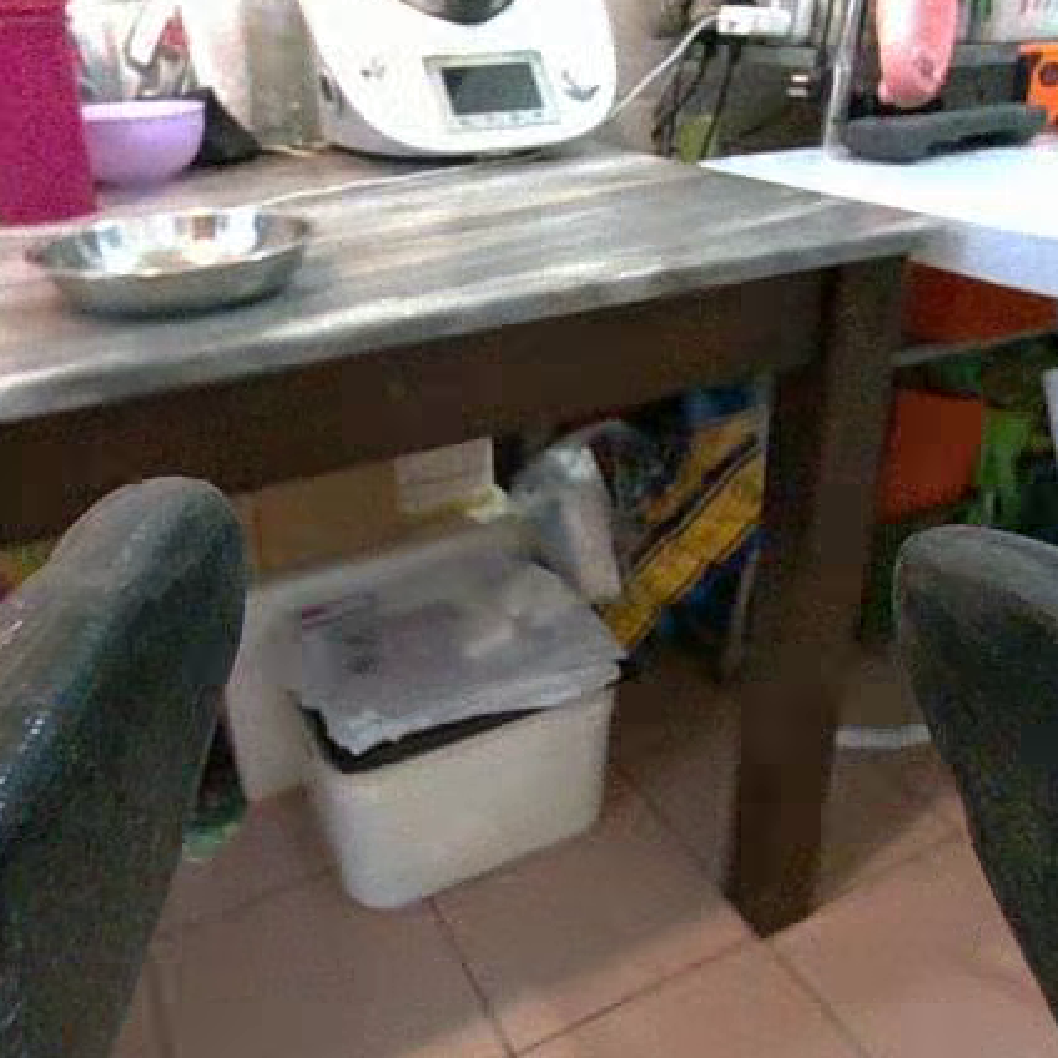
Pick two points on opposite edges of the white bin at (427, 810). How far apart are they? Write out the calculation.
Real span ~ 29.4 cm
Opposite edges: (326, 827), (602, 781)
Span in pixels = sqrt((602 - 326)**2 + (827 - 781)**2) = 280 px
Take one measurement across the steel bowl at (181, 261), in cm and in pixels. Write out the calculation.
Real span ~ 12.9 cm
Opposite edges: (50, 276), (303, 248)
Span in pixels = sqrt((303 - 50)**2 + (276 - 248)**2) = 255 px
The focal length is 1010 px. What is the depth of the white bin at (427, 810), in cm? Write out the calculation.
Distance = focal length * real span / span in pixels = 1010 * 29.4 / 280 = 106.0 cm
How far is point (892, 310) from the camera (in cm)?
69.4
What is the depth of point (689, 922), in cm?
100.3
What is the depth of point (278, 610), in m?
1.062
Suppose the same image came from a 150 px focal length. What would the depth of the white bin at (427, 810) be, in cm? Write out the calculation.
Distance = focal length * real span / span in pixels = 150 * 29.4 / 280 = 15.8 cm
